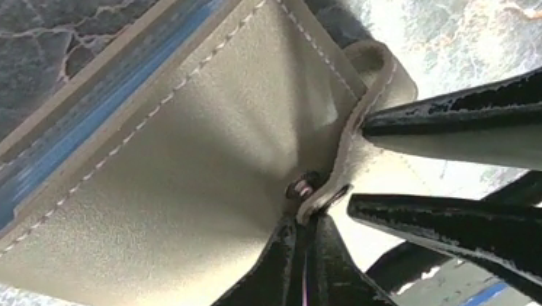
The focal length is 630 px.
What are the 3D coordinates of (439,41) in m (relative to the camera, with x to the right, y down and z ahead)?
(0.042, -0.028, 0.154)

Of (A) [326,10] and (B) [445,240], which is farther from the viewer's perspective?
(A) [326,10]

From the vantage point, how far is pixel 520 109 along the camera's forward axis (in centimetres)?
10.1

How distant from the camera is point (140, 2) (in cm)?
10.8

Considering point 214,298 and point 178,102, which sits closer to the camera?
point 178,102

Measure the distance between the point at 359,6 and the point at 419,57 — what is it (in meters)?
0.029

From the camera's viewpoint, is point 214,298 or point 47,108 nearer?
point 47,108

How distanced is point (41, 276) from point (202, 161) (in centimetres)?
3.5

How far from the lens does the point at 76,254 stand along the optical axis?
0.117 metres

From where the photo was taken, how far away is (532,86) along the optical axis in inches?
3.98

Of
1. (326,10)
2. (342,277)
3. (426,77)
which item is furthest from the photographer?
(426,77)

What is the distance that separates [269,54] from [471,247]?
48 millimetres

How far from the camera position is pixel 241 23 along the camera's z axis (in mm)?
106

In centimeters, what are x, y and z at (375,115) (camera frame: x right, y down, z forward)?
(2.2, -0.8, 13.0)

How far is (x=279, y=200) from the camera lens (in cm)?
13.9

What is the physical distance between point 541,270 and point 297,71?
0.182 feet

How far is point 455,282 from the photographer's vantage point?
27.5 centimetres

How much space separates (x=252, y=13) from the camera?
10.6cm

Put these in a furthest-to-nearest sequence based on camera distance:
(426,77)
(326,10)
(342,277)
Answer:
(426,77) → (326,10) → (342,277)

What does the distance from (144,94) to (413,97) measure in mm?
67

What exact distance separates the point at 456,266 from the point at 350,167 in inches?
5.80

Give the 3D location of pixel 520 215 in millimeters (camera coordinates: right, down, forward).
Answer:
(40, 10, 97)

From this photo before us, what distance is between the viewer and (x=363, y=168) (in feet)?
0.468
